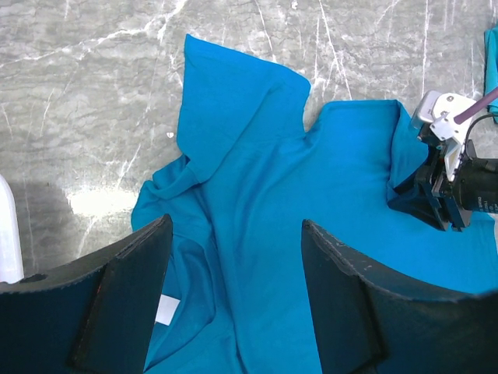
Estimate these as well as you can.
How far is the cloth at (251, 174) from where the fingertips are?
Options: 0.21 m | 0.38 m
0.21 m
